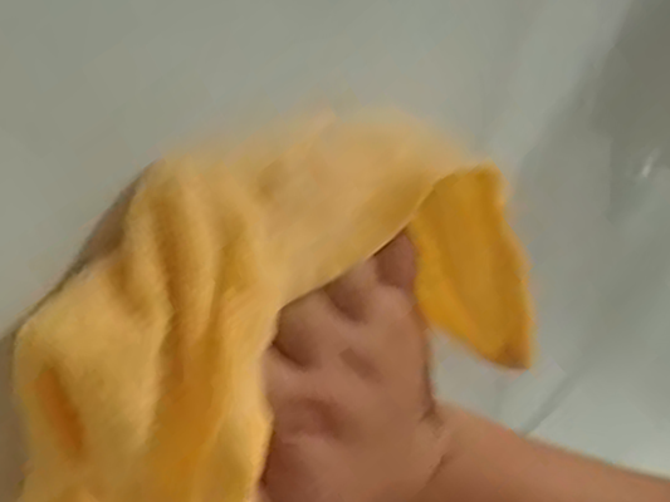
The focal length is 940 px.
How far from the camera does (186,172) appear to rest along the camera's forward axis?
20.9cm

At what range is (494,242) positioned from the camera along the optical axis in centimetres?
28.9

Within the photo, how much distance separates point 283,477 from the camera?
27.2cm

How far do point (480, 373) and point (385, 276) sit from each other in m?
0.60

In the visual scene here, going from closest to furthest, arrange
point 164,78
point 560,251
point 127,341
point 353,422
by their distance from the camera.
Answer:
point 127,341
point 353,422
point 560,251
point 164,78

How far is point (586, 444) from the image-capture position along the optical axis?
0.85 m

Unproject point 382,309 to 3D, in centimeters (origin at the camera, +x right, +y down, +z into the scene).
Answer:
(1.4, 1.8, 28.2)

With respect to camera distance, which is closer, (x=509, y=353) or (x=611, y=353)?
(x=509, y=353)

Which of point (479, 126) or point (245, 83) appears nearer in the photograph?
point (479, 126)

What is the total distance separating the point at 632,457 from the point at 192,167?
2.380 feet

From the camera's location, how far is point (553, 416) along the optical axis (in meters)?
0.86

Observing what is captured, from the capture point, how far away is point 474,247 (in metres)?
0.29

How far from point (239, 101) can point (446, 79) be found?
200mm

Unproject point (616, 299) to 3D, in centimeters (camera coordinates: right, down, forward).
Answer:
(22.4, 3.9, 74.9)

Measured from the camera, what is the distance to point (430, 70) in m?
0.73

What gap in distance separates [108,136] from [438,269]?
2.084 ft

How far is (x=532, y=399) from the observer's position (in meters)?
0.85

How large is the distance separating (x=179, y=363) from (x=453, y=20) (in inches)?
21.10

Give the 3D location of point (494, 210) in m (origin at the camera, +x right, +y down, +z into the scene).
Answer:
(0.048, -0.012, 0.282)

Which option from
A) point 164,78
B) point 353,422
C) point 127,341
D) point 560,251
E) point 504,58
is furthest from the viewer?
point 164,78

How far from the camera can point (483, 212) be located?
11.17 inches

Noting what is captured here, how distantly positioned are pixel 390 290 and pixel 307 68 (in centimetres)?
53.6
